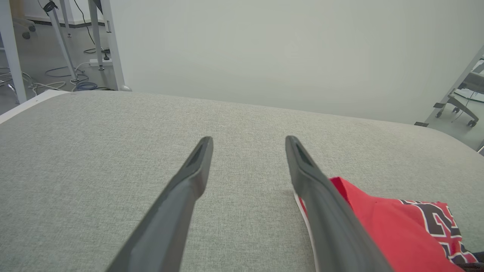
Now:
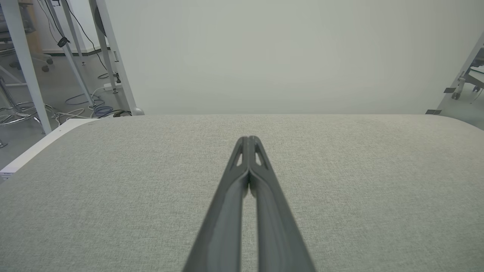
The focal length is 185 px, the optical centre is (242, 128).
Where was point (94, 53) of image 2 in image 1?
[83, 26]
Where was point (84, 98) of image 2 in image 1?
[66, 71]
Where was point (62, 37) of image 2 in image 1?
[50, 2]
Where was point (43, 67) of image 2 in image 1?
[24, 34]
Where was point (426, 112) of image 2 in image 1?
[415, 123]
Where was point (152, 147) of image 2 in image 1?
[142, 124]
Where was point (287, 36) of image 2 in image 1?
[293, 29]
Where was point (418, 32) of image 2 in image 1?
[419, 44]
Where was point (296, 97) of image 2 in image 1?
[294, 94]
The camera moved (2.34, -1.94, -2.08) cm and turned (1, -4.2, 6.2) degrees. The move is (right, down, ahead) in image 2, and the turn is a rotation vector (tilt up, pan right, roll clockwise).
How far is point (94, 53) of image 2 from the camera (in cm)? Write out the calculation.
Same point in image 1: (83, 26)
Lens distortion: too large to triangulate
Depth by eye ~ 250.2 cm
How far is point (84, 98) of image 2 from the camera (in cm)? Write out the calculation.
Same point in image 1: (66, 71)
Lens distortion: too large to triangulate
Depth by eye ~ 139.5 cm
